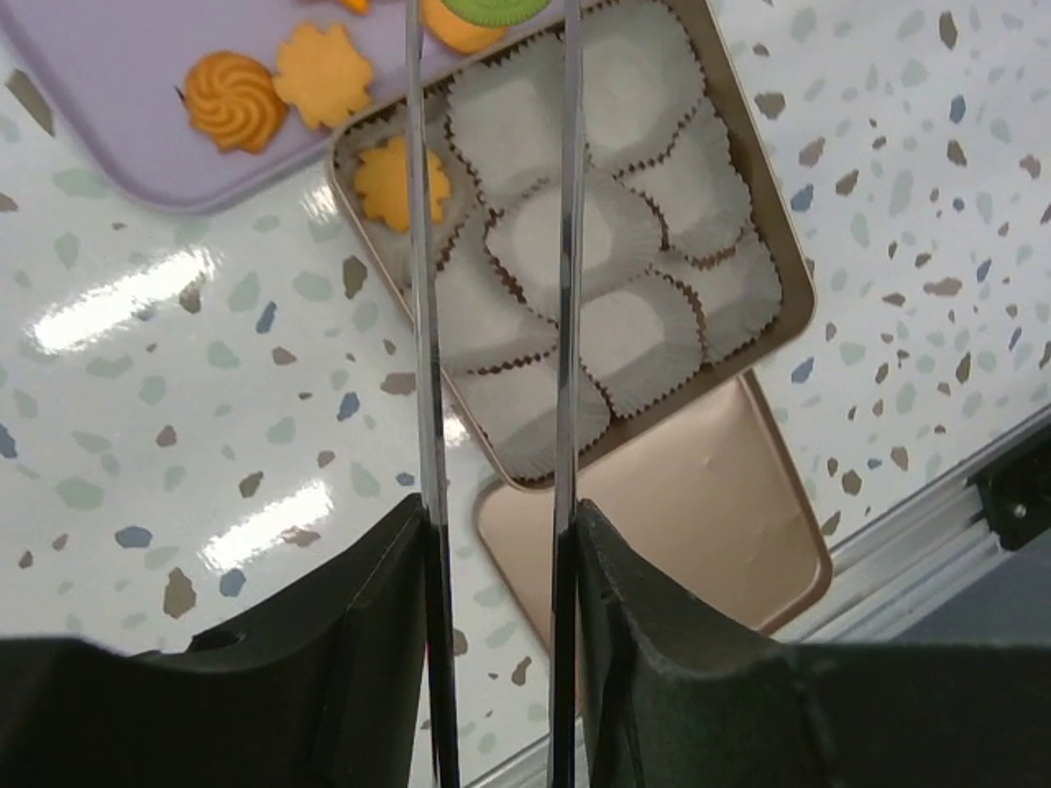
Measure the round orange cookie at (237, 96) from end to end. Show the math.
Physical size: about 3.8 cm
Edges: (206, 133), (263, 67)
Apparent size = sqrt((263 - 206)^2 + (133 - 67)^2) = 87 px
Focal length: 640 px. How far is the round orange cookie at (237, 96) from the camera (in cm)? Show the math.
Depth = focal length * physical size / apparent size = 640 * 3.8 / 87 = 28.0 cm
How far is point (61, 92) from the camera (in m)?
0.267
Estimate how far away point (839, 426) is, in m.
0.411
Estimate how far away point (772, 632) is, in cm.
41.4
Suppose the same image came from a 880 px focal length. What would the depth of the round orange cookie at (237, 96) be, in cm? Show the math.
Depth = focal length * physical size / apparent size = 880 * 3.8 / 87 = 38.4 cm
